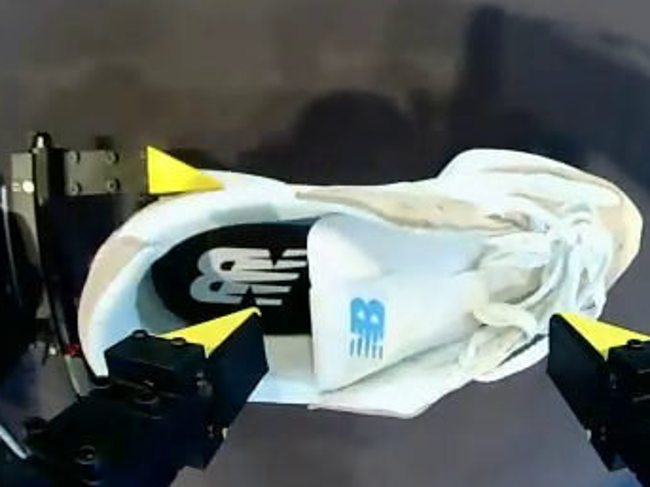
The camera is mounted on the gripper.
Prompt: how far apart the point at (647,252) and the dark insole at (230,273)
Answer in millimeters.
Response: 298 mm

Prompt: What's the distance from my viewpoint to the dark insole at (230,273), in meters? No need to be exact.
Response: 0.18 m

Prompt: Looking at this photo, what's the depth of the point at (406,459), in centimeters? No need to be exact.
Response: 27 cm

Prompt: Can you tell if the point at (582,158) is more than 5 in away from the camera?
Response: yes

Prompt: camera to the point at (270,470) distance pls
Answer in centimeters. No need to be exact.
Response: 27 cm

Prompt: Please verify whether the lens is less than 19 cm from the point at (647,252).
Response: no

